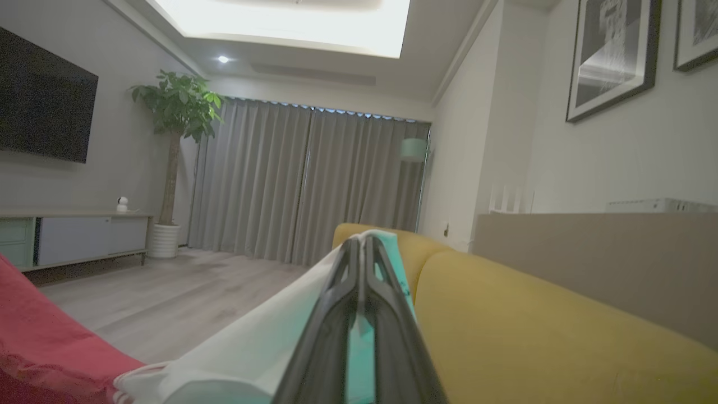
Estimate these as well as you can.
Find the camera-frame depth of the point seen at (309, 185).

Roughly 11.8 ft

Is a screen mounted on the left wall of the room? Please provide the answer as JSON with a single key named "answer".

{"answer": "yes"}

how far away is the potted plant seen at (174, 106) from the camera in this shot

Roughly 8.9 ft

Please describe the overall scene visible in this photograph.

The photograph shows a living room with a light wood floor, closed curtains across the far end and a lit recessed ceiling. A tall potted plant stands in the far left corner near a low cabinet and a wall-mounted screen, while yellow upholstered furniture and framed pictures are on the right. In the foreground, the gripper is positioned at a white and turquoise cloth, with red fabric at the lower left.

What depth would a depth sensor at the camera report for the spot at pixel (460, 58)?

Roughly 7.7 ft

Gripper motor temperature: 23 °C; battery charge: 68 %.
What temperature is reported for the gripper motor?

The reported gripper motor temperature is 23 °C.

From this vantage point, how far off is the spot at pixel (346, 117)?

Roughly 11.6 ft

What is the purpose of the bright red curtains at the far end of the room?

The curtains are grey, not red.

